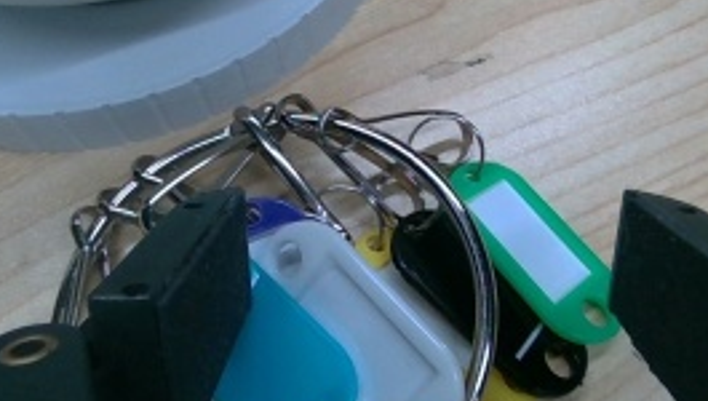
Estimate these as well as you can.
### The spot at [701, 241] or the spot at [236, 28]: which one is nearer the camera? Answer in JSON.
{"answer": "spot at [701, 241]"}

### Tell me the distance between the camera and the spot at [204, 260]. Measure in cm. Answer in JSON.
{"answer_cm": 7.6}

### i need the depth for the spot at [124, 351]
Measure in cm. Answer in JSON.
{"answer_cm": 6.7}

### Guess how far the spot at [474, 332] is from the lens. Measure in cm. Answer in JSON.
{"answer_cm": 10.8}

